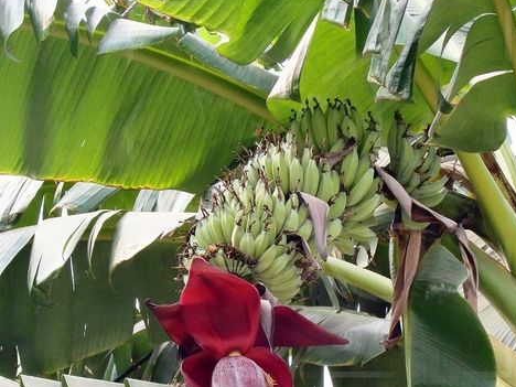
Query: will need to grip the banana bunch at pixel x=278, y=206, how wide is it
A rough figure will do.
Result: about 27 cm
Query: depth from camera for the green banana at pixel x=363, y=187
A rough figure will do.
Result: about 306 cm
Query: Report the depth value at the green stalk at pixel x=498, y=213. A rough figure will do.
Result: about 329 cm
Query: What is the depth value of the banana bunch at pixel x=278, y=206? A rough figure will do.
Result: about 288 cm
